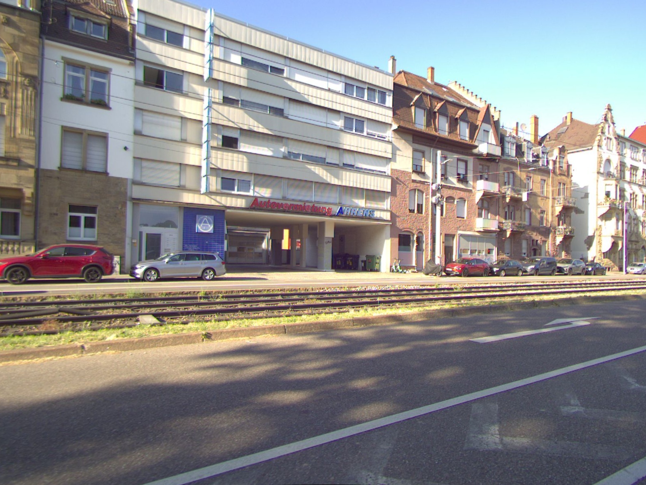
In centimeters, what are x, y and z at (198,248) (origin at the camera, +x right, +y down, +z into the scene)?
(-788, 37, 2524)

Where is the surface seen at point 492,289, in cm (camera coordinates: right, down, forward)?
(786, 208, 1835)

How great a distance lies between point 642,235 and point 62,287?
247ft

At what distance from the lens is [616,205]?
2078 inches

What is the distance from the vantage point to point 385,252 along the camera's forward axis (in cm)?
3338

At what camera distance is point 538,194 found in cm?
4571

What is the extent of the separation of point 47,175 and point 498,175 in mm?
38877

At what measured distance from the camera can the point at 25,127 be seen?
776 inches

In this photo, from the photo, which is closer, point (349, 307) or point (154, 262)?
point (349, 307)

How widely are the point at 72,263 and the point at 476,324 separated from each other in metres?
17.3

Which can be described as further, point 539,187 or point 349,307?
point 539,187

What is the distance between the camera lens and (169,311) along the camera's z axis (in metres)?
9.41

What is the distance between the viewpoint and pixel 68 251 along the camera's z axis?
17.6 meters

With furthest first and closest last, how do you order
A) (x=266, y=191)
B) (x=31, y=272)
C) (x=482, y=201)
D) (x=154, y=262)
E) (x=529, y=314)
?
(x=482, y=201)
(x=266, y=191)
(x=154, y=262)
(x=31, y=272)
(x=529, y=314)

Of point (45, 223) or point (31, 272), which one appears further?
point (45, 223)

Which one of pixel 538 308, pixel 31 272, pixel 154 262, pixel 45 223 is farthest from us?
pixel 45 223

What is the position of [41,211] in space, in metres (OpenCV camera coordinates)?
(-14.63, -1.57, 20.86)

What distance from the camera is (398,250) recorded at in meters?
34.4

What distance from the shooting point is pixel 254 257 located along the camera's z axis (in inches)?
1833

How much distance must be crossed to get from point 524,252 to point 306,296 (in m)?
39.4

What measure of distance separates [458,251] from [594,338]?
3270 centimetres

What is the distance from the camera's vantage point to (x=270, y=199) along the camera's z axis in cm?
2743

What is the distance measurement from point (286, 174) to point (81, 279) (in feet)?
48.2
